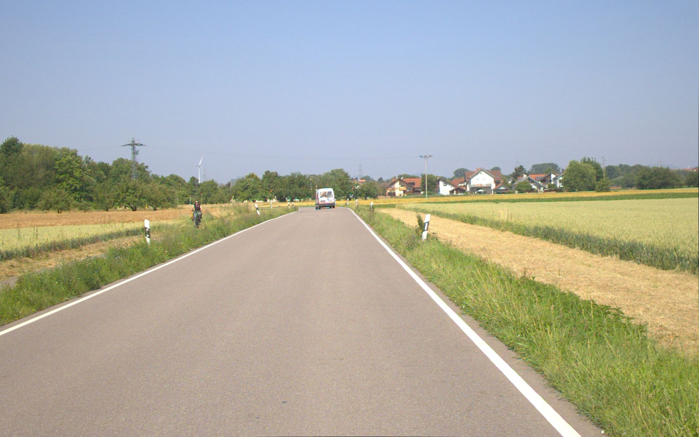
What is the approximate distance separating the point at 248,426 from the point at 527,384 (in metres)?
2.83

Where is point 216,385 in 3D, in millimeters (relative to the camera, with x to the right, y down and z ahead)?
(-1041, 1362, 9954)

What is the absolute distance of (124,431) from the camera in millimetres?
8293

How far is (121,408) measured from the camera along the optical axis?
910cm

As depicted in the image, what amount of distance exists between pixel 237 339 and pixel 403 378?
3.28 meters

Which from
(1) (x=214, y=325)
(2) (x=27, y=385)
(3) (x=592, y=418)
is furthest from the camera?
(1) (x=214, y=325)

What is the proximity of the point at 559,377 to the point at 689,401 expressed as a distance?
318 centimetres

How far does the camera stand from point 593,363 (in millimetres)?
9796

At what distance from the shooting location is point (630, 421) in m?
7.74

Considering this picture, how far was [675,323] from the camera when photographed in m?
16.3

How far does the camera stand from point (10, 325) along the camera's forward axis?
16188 millimetres

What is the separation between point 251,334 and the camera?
13.7 meters

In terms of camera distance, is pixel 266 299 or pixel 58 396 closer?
pixel 58 396

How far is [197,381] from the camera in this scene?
10.3 meters

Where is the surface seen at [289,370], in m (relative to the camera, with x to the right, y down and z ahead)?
(-0.50, 1.34, 10.80)

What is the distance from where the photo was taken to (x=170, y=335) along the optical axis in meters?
14.0

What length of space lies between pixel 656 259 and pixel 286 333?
20190 millimetres

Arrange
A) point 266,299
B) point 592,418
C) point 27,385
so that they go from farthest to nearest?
point 266,299 → point 27,385 → point 592,418

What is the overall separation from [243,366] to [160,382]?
38.7 inches

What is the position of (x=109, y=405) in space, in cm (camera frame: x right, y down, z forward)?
(-179, 143, 937)

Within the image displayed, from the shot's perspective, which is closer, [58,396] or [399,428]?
[399,428]

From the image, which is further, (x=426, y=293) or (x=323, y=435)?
(x=426, y=293)

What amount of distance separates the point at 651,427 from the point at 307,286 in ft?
43.5
